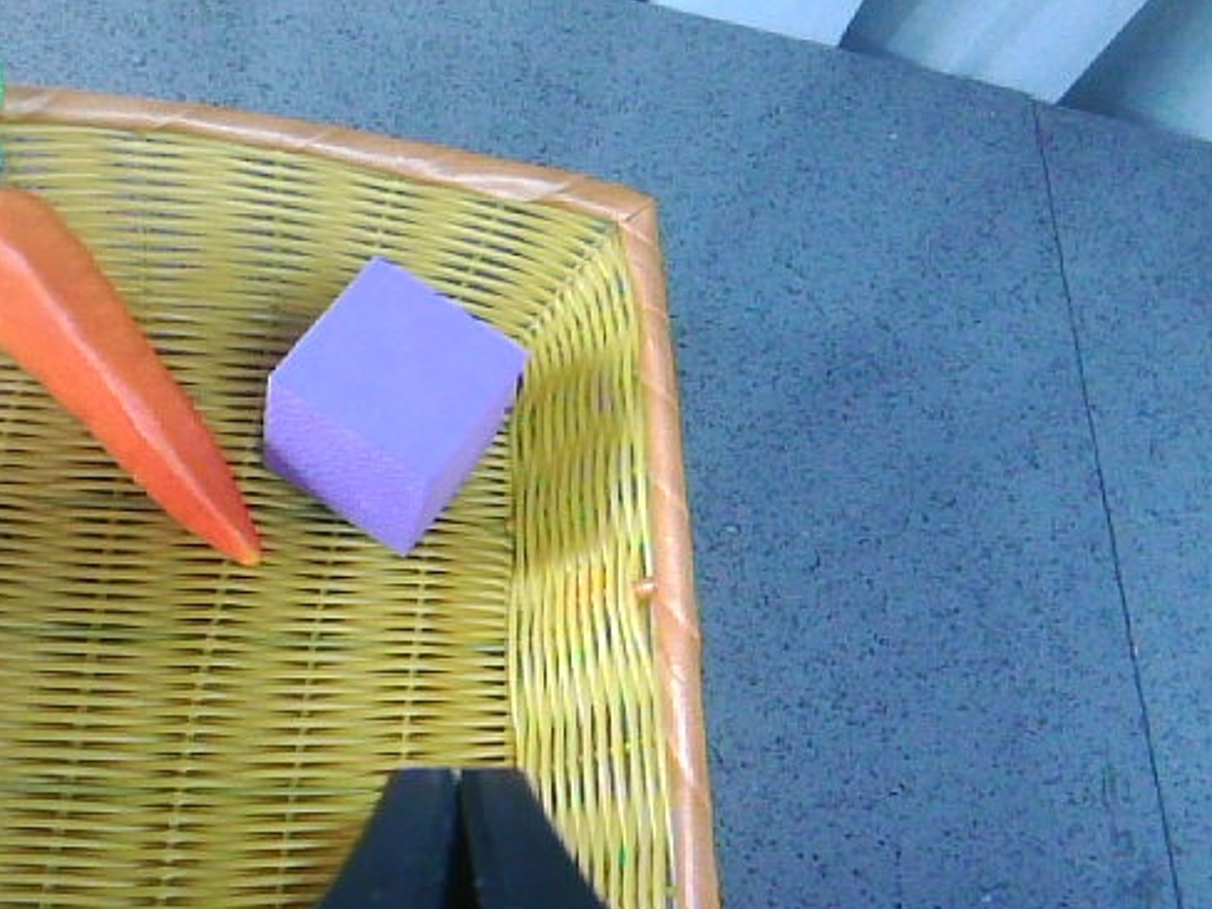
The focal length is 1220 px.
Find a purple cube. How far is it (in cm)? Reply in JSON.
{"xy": [391, 396], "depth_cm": 37.2}
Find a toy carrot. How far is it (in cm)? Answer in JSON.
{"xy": [8, 259], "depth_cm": 36.4}
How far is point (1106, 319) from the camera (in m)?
0.55
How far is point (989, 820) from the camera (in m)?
0.44
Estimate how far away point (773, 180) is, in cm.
53.8
